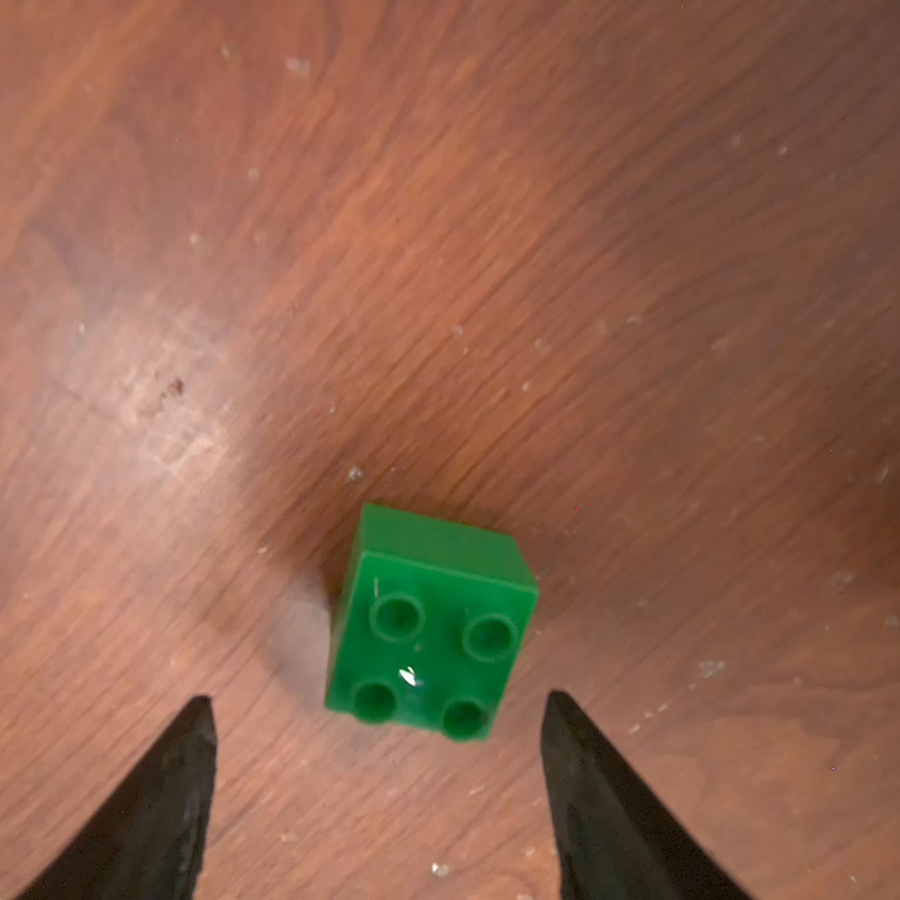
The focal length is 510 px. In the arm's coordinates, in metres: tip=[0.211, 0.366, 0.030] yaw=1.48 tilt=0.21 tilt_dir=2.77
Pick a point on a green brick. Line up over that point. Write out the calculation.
Green brick: pixel (429, 626)
Going straight down, the gripper lands at: (386, 725)
Offset right in the image ≈ 0.007 m
Offset up in the image ≈ 0.020 m
Image right, in the arm's axes = (cos(yaw), sin(yaw)) = (cos(1.48), sin(1.48)) = (0.091, 0.996)
Image up, in the arm's axes = (-sin(yaw), cos(yaw)) = (-0.996, 0.091)
Move = offset right · image right + offset up · image up = 0.007 · (0.091, 0.996) + 0.020 · (-0.996, 0.091) = (-0.019, 0.009) m
Goal = tip + move = (0.211, 0.366) + (-0.019, 0.009) = (0.192, 0.375) m
Distance to move = √((-0.019)² + 0.009²) = 0.021 m
Lined up before moving (within 0.02 m)? 0.021 ≥ 0.02, so no
